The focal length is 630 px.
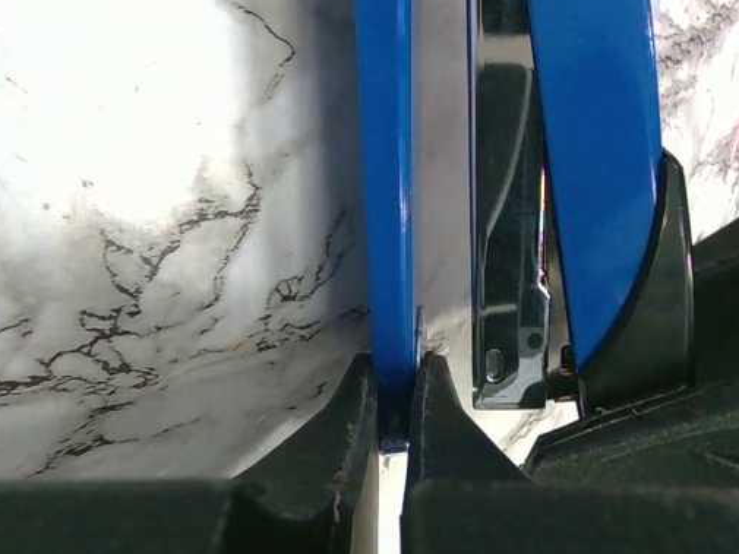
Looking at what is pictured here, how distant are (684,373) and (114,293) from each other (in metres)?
0.11

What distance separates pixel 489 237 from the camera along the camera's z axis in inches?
5.03

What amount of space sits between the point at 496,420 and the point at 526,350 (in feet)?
0.33

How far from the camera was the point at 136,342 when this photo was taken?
0.11 metres

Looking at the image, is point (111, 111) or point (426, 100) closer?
point (111, 111)

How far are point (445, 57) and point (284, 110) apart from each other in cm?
4.9

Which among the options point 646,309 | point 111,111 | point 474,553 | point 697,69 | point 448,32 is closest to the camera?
point 474,553

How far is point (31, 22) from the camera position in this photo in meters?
0.09

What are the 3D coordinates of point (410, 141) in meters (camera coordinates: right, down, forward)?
(0.007, -0.024, 0.112)

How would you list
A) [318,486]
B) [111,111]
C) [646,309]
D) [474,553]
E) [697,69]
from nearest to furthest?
[474,553], [318,486], [111,111], [646,309], [697,69]

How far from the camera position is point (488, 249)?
0.13 m

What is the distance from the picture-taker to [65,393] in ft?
0.35

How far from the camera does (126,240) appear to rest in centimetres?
10.6

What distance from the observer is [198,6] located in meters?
0.10

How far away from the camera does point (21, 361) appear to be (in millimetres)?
100

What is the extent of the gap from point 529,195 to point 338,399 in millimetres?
54

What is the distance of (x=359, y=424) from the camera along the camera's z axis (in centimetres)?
10.0

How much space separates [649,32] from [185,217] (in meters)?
0.09

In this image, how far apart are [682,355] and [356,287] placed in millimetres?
73

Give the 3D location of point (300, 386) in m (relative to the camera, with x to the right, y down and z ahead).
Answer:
(-0.015, 0.025, 0.146)

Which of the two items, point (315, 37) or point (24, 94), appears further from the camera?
point (315, 37)

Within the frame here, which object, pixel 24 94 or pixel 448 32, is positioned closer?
pixel 24 94

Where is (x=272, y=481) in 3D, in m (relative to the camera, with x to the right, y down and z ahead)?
(-0.011, 0.025, 0.077)
